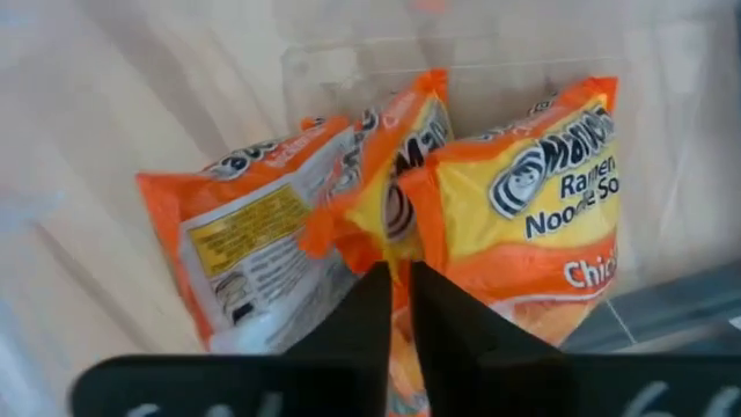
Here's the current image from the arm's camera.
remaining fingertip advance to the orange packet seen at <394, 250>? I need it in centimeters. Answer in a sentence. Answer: Measured along the approach axis, the fingertips are short of the orange packet seen at <394, 250> by 0.5 centimeters.
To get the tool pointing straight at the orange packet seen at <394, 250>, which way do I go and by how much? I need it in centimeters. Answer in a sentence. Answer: Centering the claw on the orange packet seen at <394, 250> means moving it 0.3 centimeters left and 0.5 centimeters up.
